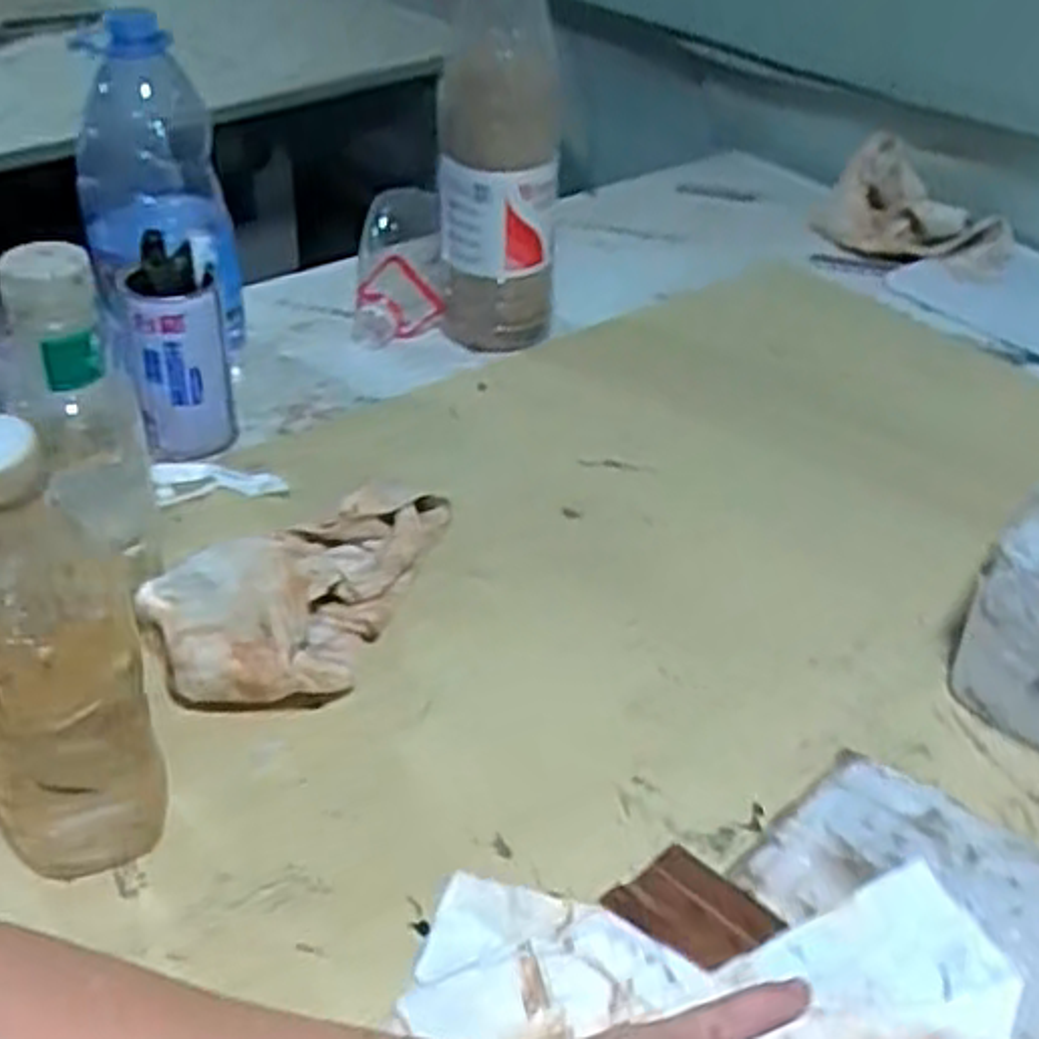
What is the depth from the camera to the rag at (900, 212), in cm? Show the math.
Edge pixels: (848, 161), (997, 271)
Physical size across the view ~ 16.1 cm
Size in the image = sqrt((997 - 848)**2 + (271 - 161)**2) = 185 px
Focal length ~ 1220 px
Depth = focal length * physical size / size in the image = 1220 * 16.1 / 185 = 106.2 cm
